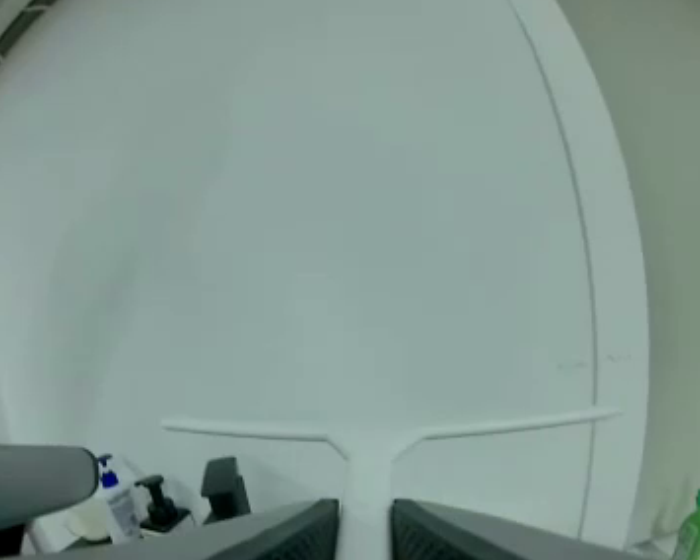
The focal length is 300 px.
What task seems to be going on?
Wiping a white surface with a squeegee-like tool

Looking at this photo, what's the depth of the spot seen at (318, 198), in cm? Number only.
39.5

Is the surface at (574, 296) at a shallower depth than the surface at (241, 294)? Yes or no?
Yes.

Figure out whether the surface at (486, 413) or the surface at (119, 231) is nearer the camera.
surface at (486, 413)

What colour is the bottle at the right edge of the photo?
The bottle at the right edge is green.

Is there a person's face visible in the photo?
No, there is no face visible in the photo.

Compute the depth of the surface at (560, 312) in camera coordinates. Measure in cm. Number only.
31.8

